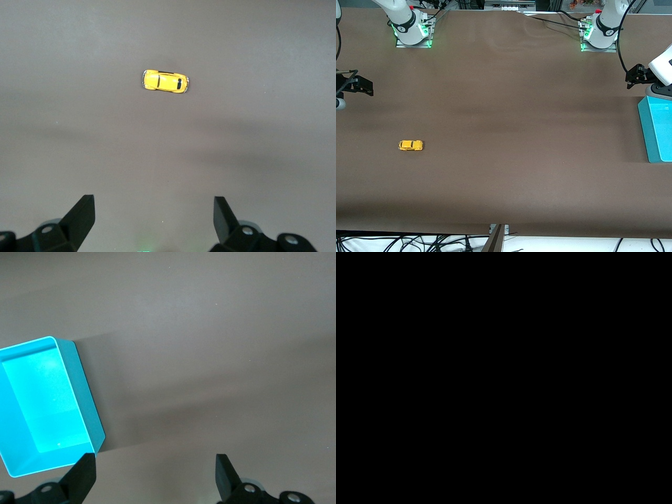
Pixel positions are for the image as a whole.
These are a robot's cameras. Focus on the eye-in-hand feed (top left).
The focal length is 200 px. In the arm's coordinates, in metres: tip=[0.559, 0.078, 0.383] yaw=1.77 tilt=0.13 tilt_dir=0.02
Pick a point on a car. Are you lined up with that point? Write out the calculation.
Car: pixel (165, 81)
Where the gripper would land: (166, 114)
Offset right in the image ≈ -0.001 m
Offset up in the image ≈ 0.087 m
Image right, in the arm's axes = (cos(yaw), sin(yaw)) = (cos(1.77), sin(1.77)) = (-0.198, 0.980)
Image up, in the arm's axes = (-sin(yaw), cos(yaw)) = (-0.980, -0.198)
Move = offset right × image right + offset up × image up = -0.001 × (-0.198, 0.980) + 0.087 × (-0.980, -0.198) = (-0.085, -0.018) m
Target = tip + move = (0.559, 0.078) + (-0.085, -0.018) = (0.474, 0.060) m
Length of the move = √((-0.085)² + (-0.018)²) = 0.087 m
Lined up (within 0.02 m)? 0.087 ≥ 0.02, so no
